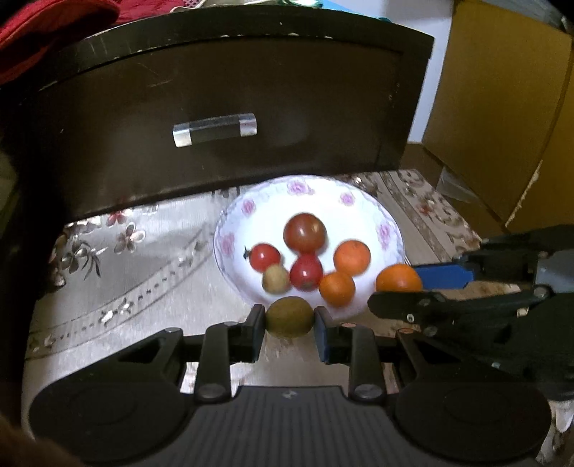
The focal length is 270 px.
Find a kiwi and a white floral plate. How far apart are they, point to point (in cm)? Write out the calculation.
Kiwi: pixel (290, 317), depth ≈ 14.0 cm
White floral plate: pixel (349, 213), depth ≈ 29.9 cm
Difference across the image ≈ 10.3 cm
Depth difference = 29.9 − 14.0 = 15.9 cm
Straight-line distance = √(difference across the image² + depth difference²) = √(10.3² + 15.9²) = 18.9 cm
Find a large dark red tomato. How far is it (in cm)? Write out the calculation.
Location: (304, 232)
Opposite edges: (283, 233), (325, 233)
Size in pixels = 325 − 283 = 42 px
Real size ≈ 3.9 cm
Distance from the camera = focal length × real size / size in pixels = 270 × 3.9 / 42 = 25.1 cm
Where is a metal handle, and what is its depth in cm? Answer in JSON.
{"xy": [236, 125], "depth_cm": 25.9}
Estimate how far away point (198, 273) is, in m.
0.26
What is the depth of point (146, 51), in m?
0.18
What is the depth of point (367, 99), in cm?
28.9
